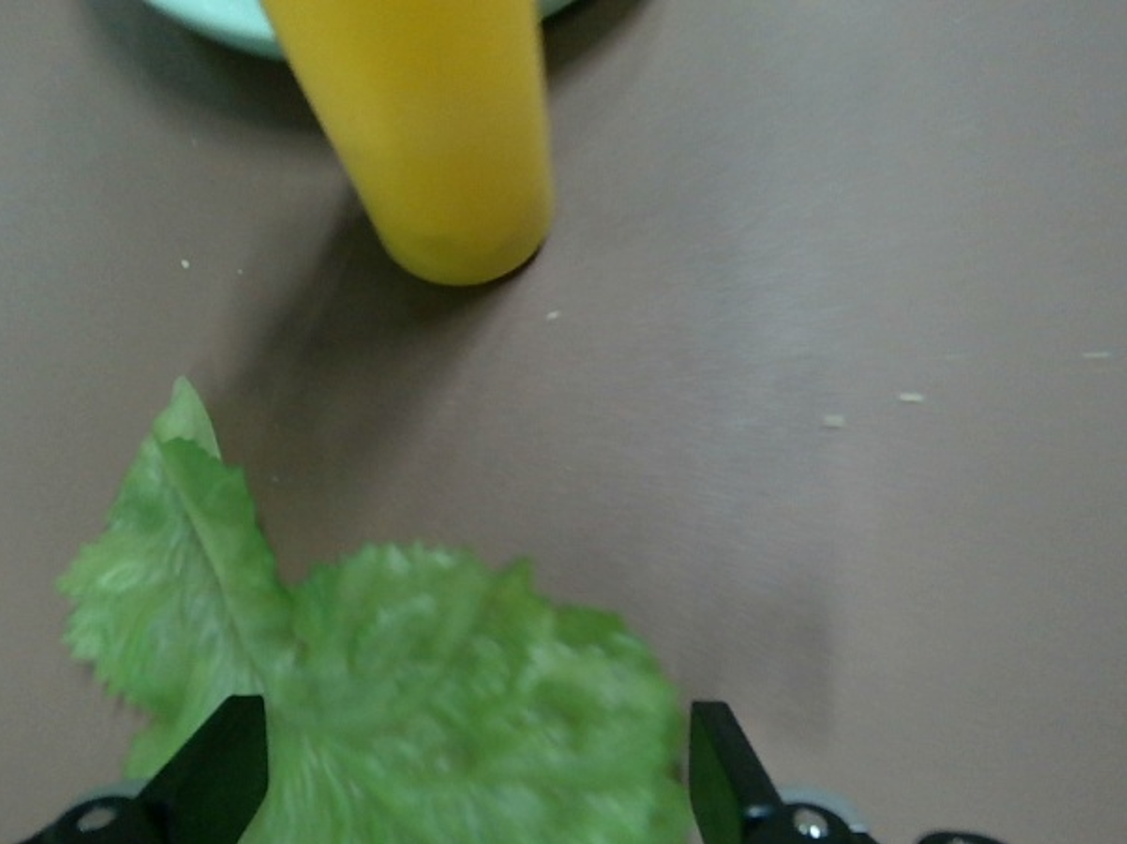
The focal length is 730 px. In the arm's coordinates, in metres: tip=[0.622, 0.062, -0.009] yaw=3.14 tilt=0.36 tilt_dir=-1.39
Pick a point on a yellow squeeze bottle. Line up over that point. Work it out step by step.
Yellow squeeze bottle: at (425, 88)
Going straight down, the gripper lands at: (485, 716)
Offset right in the picture ~ -0.001 m
Offset up in the picture ~ 0.107 m
Picture right, in the arm's axes = (cos(yaw), sin(yaw)) = (cos(3.14), sin(3.14)) = (-1.000, 0.002)
Picture up, in the arm's axes = (-sin(yaw), cos(yaw)) = (-0.002, -1.000)
Move = offset right * picture right + offset up * picture up = -0.001 * (-1.000, 0.002) + 0.107 * (-0.002, -1.000) = (0.001, -0.107) m
Goal = tip + move = (0.622, 0.062) + (0.001, -0.107) = (0.623, -0.045) m
Distance to move = sqrt(0.001**2 + (-0.107)**2) = 0.107 m
Already lined up (within 0.02 m)? 0.107 >= 0.02, so no
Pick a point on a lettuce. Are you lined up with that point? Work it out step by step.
Lettuce: at (476, 734)
Going straight down, the gripper lands at: (485, 716)
Offset right in the picture ~ -0.001 m
Offset up in the picture ~ -0.003 m
Picture right, in the arm's axes = (cos(yaw), sin(yaw)) = (cos(3.14), sin(3.14)) = (-1.000, 0.002)
Picture up, in the arm's axes = (-sin(yaw), cos(yaw)) = (-0.002, -1.000)
Move = offset right * picture right + offset up * picture up = -0.001 * (-1.000, 0.002) + (-0.003) * (-0.002, -1.000) = (0.001, 0.003) m
Goal = tip + move = (0.622, 0.062) + (0.001, 0.003) = (0.623, 0.065) m
Distance to move = sqrt(0.001**2 + 0.003**2) = 0.003 m
Lined up (within 0.02 m)? 0.003 < 0.02, so yes
